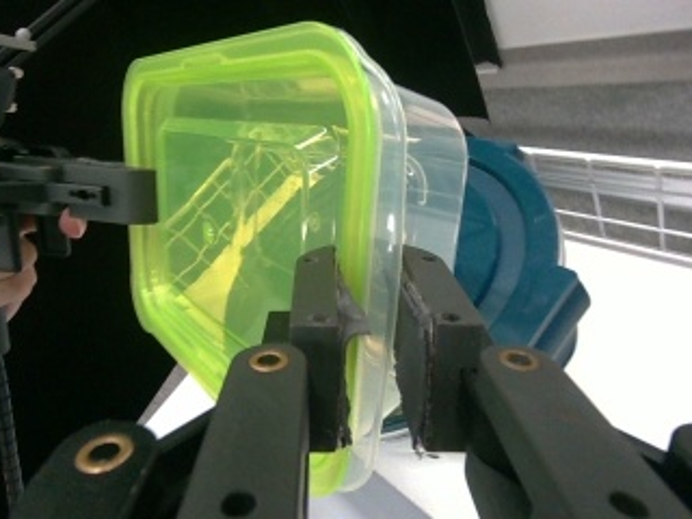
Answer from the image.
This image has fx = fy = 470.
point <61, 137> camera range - 101.7 centimetres
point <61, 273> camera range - 112.2 centimetres
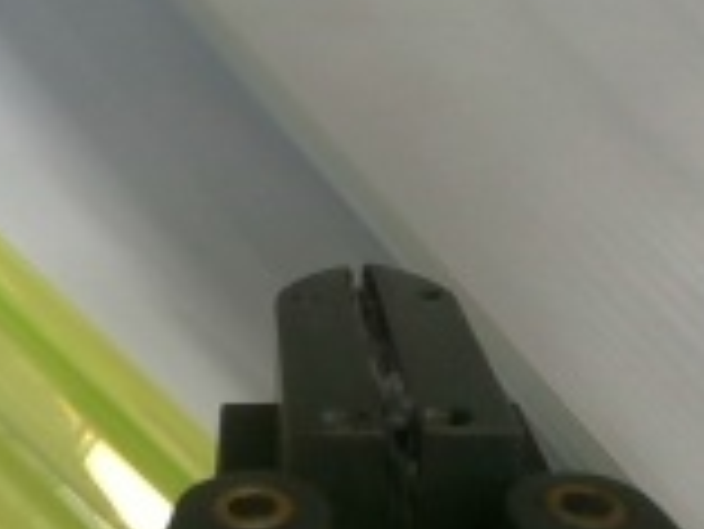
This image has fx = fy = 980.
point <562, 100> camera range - 23.4 centimetres
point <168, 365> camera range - 20.0 centimetres
